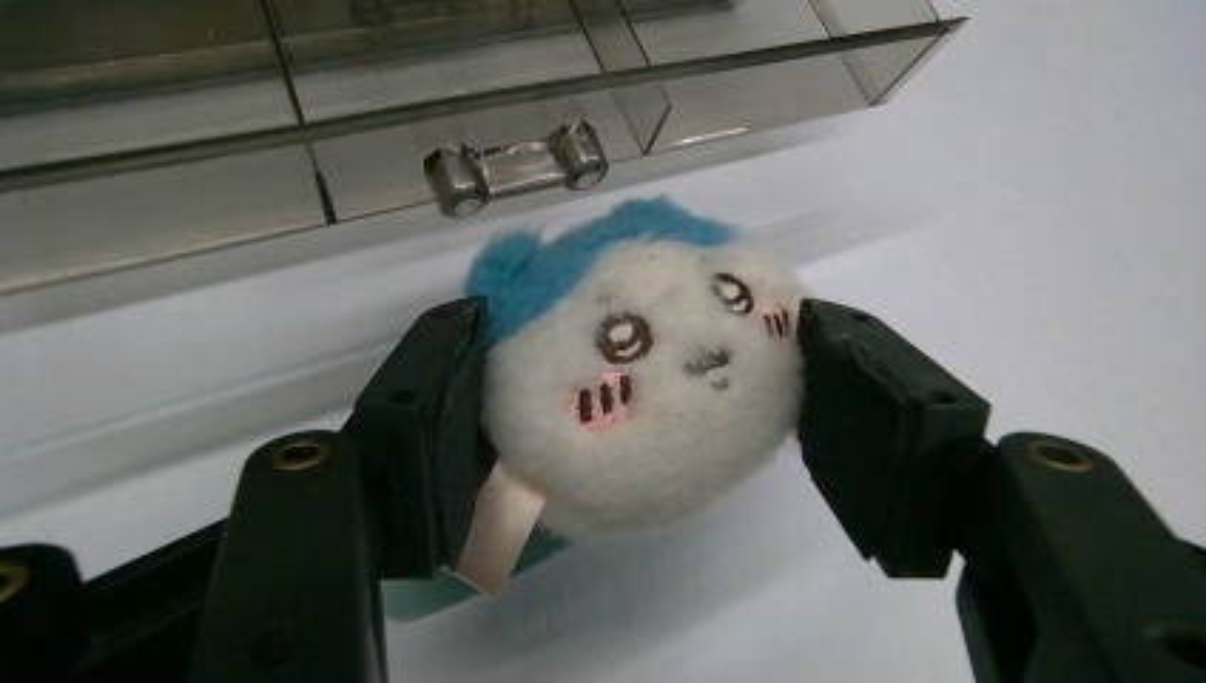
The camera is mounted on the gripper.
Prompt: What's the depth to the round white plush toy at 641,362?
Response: About 8 cm.

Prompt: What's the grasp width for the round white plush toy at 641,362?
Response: I'd say 4 cm.

